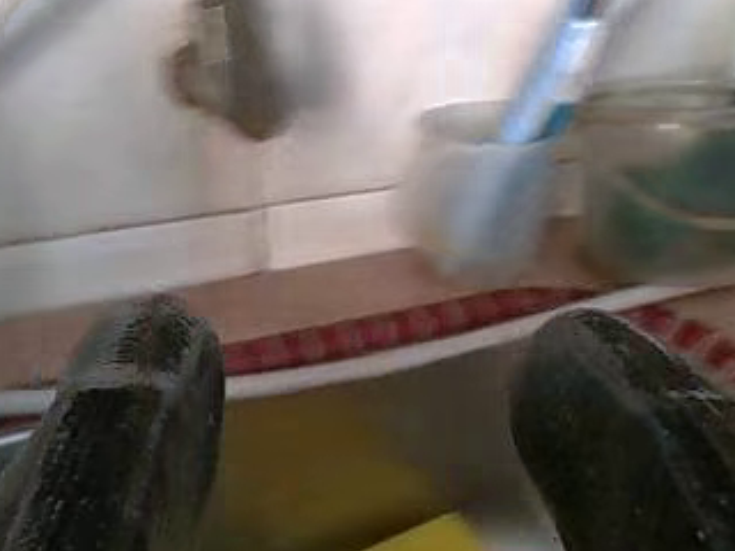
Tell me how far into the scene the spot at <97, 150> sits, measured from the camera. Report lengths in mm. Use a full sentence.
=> The spot at <97, 150> appears at a camera distance of 423 mm.
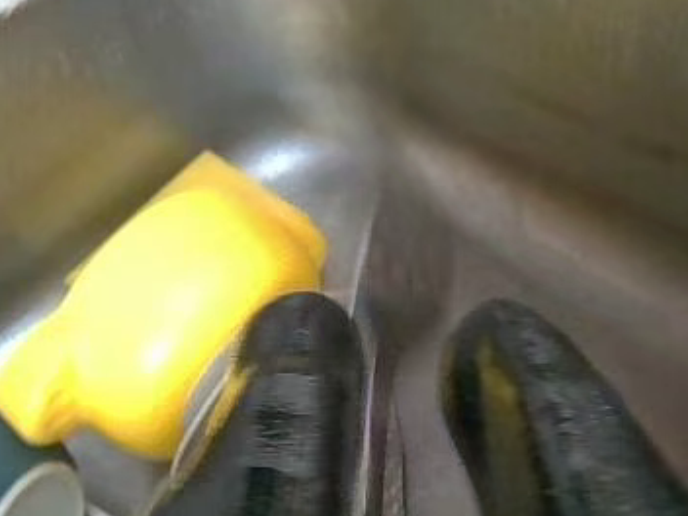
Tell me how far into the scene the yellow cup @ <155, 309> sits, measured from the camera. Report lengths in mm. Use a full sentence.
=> The yellow cup @ <155, 309> appears at a camera distance of 254 mm.
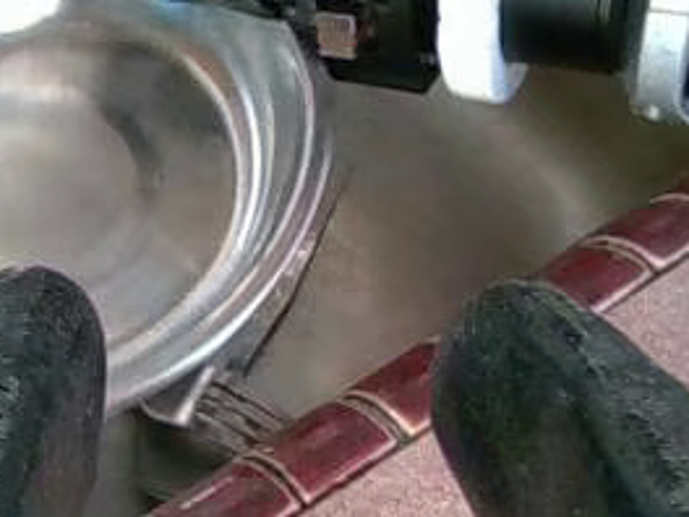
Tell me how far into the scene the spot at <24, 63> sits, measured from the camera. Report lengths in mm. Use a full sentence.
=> The spot at <24, 63> appears at a camera distance of 269 mm.
